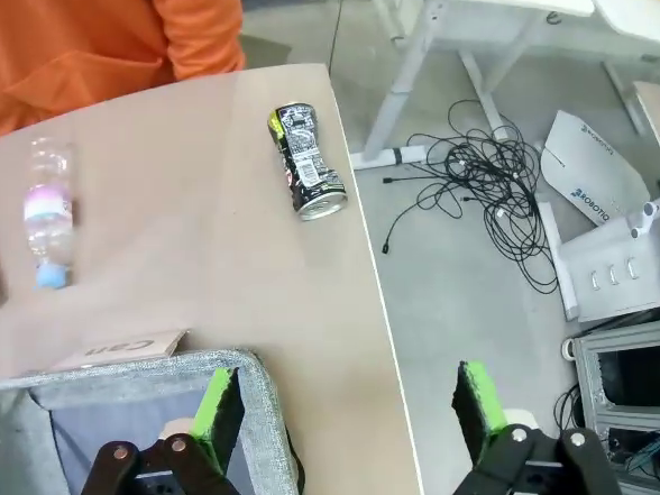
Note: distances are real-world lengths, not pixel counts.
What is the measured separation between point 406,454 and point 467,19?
5.748 ft

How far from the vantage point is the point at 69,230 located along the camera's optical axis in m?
0.36

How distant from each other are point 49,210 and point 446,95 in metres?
1.53

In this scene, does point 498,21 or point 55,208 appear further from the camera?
point 498,21

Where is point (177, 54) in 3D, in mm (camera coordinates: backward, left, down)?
(-429, 185, -234)

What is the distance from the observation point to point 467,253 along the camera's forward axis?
1.35 metres

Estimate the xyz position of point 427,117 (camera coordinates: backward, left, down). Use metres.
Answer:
(-1.491, -0.375, -0.508)

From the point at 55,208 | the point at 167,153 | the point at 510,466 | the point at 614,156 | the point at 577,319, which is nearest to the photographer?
the point at 510,466

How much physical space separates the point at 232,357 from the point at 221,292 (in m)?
0.10

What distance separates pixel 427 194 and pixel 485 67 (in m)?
0.74

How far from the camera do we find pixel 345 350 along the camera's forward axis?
0.38m

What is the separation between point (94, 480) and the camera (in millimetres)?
74

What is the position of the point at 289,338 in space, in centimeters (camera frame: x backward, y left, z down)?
(-37.5, 3.9, 8.6)

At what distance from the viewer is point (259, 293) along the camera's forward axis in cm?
38.3

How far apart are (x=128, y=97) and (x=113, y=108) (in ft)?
0.07

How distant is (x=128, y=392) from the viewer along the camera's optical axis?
1.104ft

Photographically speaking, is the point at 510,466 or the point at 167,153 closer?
the point at 510,466

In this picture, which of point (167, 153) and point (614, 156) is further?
point (614, 156)

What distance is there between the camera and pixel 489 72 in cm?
144.0

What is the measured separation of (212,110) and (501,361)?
1.22 m

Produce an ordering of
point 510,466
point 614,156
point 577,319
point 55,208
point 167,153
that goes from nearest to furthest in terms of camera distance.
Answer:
1. point 510,466
2. point 55,208
3. point 167,153
4. point 577,319
5. point 614,156

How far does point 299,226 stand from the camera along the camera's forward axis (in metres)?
0.41

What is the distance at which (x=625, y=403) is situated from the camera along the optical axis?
41.88 inches
